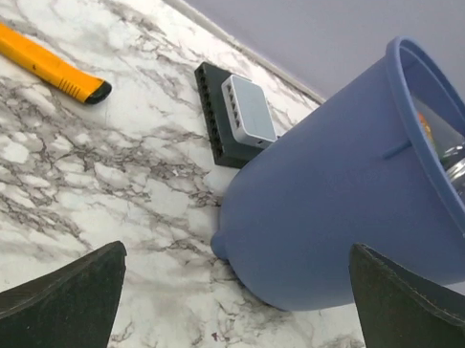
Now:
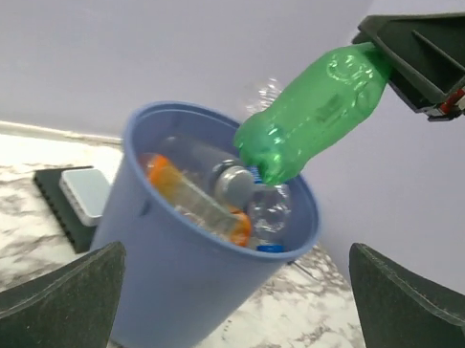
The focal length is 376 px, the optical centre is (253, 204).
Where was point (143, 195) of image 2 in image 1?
[406, 136]
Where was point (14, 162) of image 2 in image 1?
[183, 44]
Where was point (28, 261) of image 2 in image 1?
[174, 151]
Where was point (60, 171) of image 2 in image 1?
[227, 73]
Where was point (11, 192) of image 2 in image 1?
[174, 74]
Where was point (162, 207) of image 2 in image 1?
[431, 162]
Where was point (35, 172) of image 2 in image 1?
[202, 64]
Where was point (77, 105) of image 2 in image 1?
[256, 13]
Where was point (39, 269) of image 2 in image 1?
[182, 164]
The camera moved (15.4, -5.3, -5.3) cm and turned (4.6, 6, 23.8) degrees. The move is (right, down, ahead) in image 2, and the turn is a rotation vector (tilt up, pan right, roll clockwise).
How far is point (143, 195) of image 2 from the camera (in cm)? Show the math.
Match in image 1: (406, 136)
Lens distortion: small
With the camera's turn undone = (406, 136) rotated by (-4.6, -6, -23.8) degrees = (329, 122)
Shift in x = 329 - 143 = 186 px
Pixels from centre = 329 - 253 = 76 px
Depth = (focal length * move right - pixels from centre * move ahead) / shift = (376 * 15.4 - 76 * (-5.3)) / 186 = (5790.4 - (-402.8)) / 186 = 6193.2 / 186 = 33.3 cm
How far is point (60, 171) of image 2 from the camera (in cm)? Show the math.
Match in image 1: (227, 73)
Lens distortion: small
With the camera's turn undone = (227, 73) rotated by (-4.6, -6, -23.8) degrees = (144, 132)
Shift in x = 144 - 60 = 84 px
Pixels from centre = 144 - 253 = -109 px
Depth = (focal length * move right - pixels from centre * move ahead) / shift = (376 * 15.4 - (-109) * (-5.3)) / 84 = (5790.4 - 577.7) / 84 = 5212.7 / 84 = 62.1 cm
